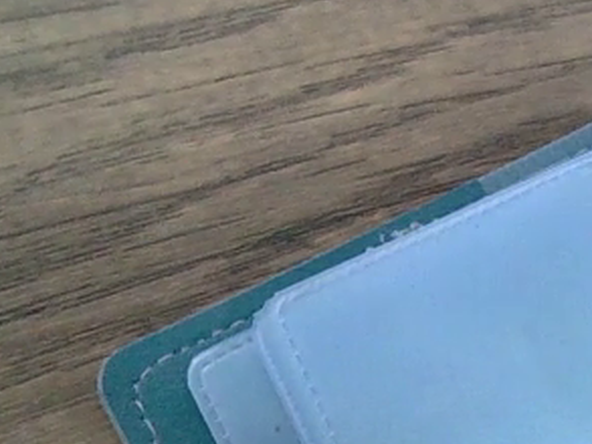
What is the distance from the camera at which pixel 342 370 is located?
3.67 inches

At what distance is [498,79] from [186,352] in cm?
6.1

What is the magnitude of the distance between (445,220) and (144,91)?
0.141 feet

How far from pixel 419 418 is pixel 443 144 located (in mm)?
42

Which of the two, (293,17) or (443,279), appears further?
(293,17)

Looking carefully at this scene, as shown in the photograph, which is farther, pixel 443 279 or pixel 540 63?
pixel 540 63

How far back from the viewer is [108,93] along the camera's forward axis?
0.358 feet

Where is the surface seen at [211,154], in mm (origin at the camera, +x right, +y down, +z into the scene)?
(-11, -9, 109)

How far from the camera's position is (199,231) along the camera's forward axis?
0.107 metres

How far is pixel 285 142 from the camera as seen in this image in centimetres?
11.2

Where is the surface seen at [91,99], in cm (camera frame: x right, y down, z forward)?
(-2.6, -1.5, 10.8)

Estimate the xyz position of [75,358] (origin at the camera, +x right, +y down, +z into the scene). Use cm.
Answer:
(-2.7, 1.7, 10.0)

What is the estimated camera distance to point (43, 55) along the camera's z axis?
109 mm

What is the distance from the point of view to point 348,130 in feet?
0.372

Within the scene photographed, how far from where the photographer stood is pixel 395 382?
0.093 meters

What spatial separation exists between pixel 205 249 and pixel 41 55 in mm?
32

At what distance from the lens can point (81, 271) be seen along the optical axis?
0.103 meters

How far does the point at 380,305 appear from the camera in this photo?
0.094 metres

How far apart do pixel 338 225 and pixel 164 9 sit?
0.120 feet
